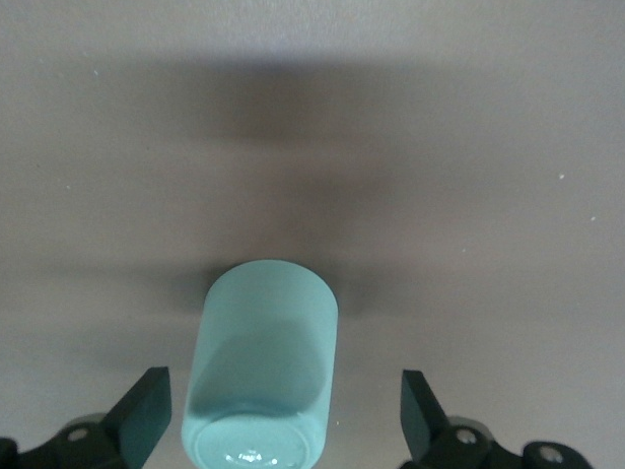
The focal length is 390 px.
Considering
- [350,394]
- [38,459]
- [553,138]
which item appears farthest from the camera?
[350,394]

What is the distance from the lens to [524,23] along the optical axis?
15.7 cm

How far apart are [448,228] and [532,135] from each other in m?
0.06

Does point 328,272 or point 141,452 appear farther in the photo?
point 328,272

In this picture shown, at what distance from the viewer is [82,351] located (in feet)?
0.76

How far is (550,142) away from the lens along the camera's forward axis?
0.18 metres

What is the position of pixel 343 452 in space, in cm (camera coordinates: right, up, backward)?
(2.2, -15.3, -27.4)

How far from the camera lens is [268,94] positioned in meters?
0.17

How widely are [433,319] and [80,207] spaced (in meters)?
0.19

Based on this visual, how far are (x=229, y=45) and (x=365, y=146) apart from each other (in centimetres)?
7.1

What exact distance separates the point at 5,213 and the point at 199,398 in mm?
136

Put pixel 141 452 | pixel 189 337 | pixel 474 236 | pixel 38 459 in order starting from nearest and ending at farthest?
pixel 38 459 < pixel 141 452 < pixel 474 236 < pixel 189 337

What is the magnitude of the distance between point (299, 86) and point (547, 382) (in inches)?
9.23

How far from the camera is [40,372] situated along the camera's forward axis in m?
0.24

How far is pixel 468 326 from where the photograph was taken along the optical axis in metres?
0.23

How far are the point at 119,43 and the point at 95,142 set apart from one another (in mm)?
45

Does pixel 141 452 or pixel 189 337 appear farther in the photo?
pixel 189 337

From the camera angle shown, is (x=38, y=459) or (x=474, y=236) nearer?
(x=38, y=459)

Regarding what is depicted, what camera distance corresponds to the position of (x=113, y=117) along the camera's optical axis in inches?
6.74

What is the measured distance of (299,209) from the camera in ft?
0.63

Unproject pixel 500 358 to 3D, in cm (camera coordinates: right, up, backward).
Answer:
(11.5, -7.6, -23.6)

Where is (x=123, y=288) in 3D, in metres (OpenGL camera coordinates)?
(-0.102, -0.029, -0.211)

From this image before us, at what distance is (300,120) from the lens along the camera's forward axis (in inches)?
6.81
